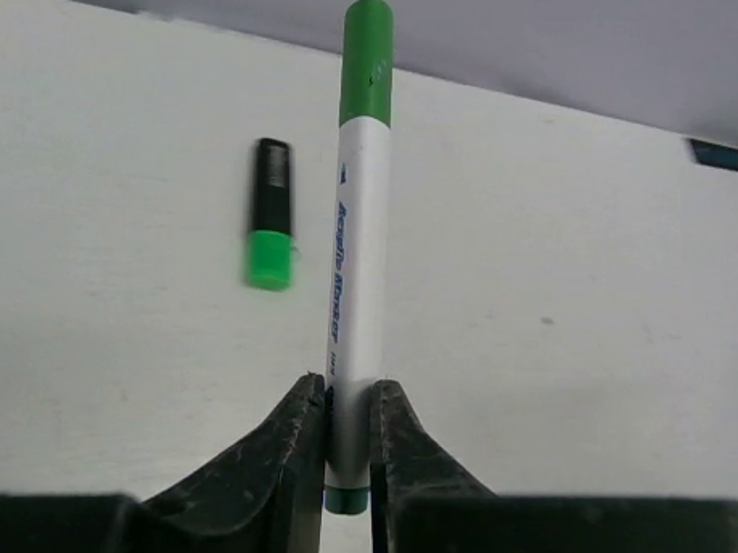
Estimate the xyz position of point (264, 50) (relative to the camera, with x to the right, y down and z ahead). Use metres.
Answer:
(-0.074, -0.159, 0.458)

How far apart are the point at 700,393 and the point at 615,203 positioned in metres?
0.180

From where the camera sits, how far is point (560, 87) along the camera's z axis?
0.583 m

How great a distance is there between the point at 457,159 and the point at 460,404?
19.6cm

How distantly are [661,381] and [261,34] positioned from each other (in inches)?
16.18

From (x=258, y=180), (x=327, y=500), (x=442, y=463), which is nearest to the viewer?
(x=442, y=463)

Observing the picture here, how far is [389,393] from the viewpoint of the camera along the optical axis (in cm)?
13.0

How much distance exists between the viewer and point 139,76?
40.5 centimetres

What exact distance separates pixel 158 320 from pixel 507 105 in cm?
35.8

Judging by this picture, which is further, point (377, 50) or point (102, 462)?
point (102, 462)

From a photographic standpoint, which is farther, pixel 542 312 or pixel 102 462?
pixel 542 312

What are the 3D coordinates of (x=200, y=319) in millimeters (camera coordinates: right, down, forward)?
(-95, 24, 357)

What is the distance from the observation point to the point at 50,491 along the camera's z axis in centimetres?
29.1

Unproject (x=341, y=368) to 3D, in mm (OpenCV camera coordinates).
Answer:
(-6, 21, 142)

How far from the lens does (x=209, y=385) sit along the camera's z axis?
0.344 m

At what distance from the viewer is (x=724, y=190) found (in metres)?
0.660

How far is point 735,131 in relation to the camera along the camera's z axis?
2.304 feet

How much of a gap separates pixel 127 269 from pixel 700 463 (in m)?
0.446

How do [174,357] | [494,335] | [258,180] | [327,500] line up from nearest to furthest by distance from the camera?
[327,500]
[174,357]
[258,180]
[494,335]

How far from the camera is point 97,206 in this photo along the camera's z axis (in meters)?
0.359

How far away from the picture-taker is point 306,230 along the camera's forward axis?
1.355 ft

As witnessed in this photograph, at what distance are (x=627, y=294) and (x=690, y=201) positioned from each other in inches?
6.51

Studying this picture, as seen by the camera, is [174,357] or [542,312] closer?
[174,357]
